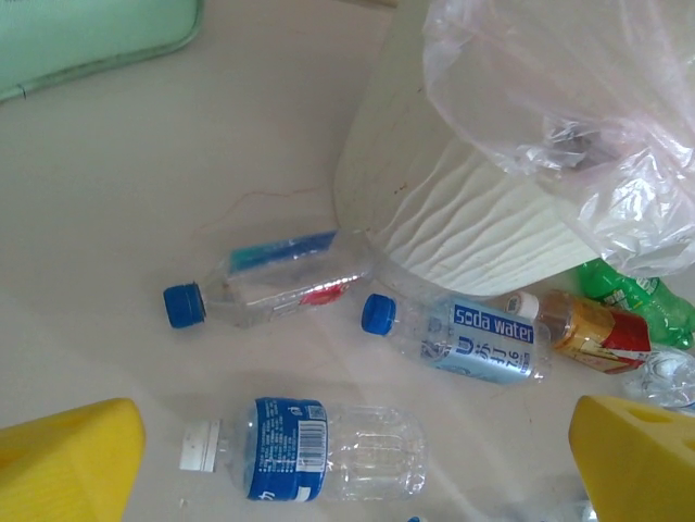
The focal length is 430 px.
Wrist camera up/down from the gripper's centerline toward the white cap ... down
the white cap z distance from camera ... 26.1 cm
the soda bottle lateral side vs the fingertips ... right
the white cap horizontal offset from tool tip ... 9.3 cm to the left
